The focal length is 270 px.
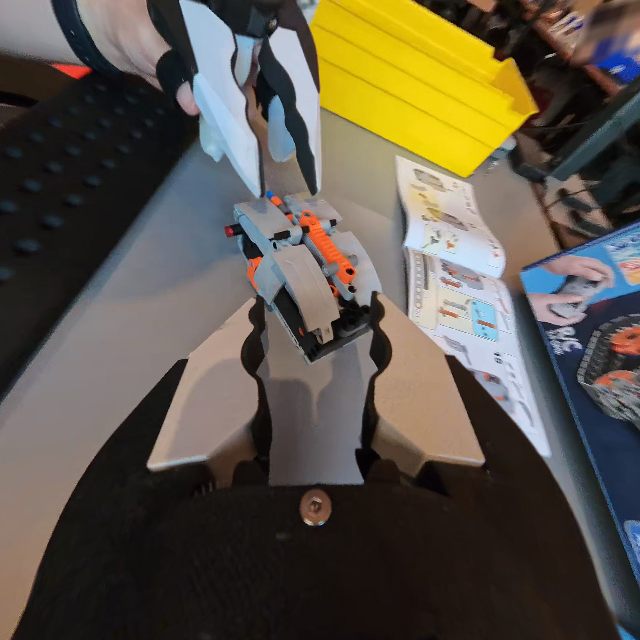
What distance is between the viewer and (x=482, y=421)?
0.070 m

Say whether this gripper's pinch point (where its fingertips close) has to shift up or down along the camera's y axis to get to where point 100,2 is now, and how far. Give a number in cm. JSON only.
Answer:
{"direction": "up", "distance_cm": 20.6}

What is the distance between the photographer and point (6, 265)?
0.479 feet

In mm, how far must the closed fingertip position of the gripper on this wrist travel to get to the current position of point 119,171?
183

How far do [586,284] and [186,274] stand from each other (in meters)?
0.345

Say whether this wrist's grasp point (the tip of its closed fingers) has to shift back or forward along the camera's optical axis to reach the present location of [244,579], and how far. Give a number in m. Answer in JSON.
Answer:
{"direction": "back", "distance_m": 0.111}

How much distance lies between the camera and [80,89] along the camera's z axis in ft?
0.738

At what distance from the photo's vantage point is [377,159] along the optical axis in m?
0.363

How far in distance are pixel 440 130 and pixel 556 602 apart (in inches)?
18.26

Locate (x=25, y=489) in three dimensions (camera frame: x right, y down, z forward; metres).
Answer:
(-0.135, 0.078, 0.123)

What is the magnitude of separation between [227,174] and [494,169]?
1.512 ft

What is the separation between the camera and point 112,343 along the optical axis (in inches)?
6.39

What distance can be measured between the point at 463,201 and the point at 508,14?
4931mm

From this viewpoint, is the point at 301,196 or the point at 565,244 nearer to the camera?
the point at 301,196

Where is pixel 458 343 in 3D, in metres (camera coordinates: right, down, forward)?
(0.126, 0.022, 0.245)

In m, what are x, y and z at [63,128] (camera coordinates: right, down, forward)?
(-0.191, -0.143, 0.200)

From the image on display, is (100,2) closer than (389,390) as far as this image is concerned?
No

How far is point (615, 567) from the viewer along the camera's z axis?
0.626 feet

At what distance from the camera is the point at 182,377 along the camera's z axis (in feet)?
0.275

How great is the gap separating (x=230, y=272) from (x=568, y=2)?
4.105m

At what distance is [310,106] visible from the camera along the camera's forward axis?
174 millimetres

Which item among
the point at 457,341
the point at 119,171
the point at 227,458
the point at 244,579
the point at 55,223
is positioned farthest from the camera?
the point at 457,341

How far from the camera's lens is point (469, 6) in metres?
1.204

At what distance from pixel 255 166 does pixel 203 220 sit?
0.096m

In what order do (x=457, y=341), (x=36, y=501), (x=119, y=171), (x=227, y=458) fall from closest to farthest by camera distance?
(x=227, y=458)
(x=36, y=501)
(x=119, y=171)
(x=457, y=341)

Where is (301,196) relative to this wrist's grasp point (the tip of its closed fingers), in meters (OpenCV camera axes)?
(-0.012, -0.081, 0.053)

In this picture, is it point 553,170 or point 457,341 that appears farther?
point 553,170
